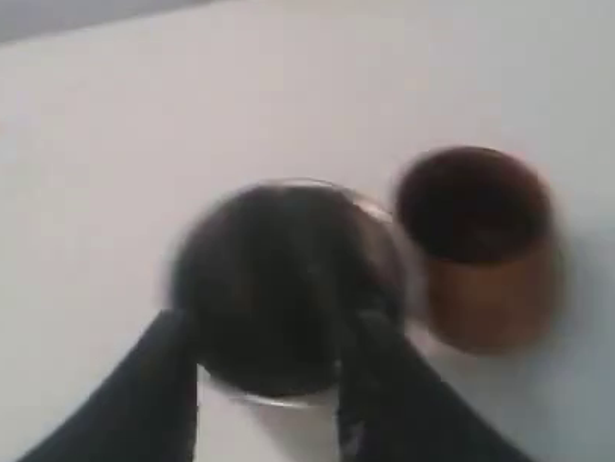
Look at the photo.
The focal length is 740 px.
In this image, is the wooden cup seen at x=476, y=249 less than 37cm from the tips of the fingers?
yes
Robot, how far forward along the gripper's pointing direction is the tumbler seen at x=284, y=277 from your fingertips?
about 17.1cm
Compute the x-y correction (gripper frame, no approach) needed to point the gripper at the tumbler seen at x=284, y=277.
right by 1.0cm and down by 8.5cm
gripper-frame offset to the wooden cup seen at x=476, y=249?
right by 11.1cm, down by 10.8cm and forward by 24.0cm
